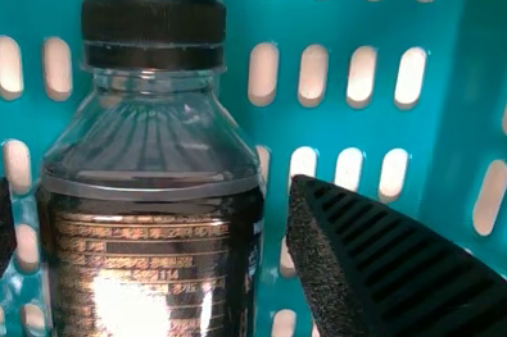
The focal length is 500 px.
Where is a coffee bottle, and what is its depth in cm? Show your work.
Location: (146, 328)
Edges: (41, 252), (259, 252)
Size in the image = 259 - 41 = 218 px
True size ≈ 5.8 cm
Distance = focal length · true size / size in the image = 500 · 5.8 / 218 = 13.3 cm
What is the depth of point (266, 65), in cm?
18.7
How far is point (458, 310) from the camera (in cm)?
8.4
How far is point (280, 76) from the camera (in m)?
0.188
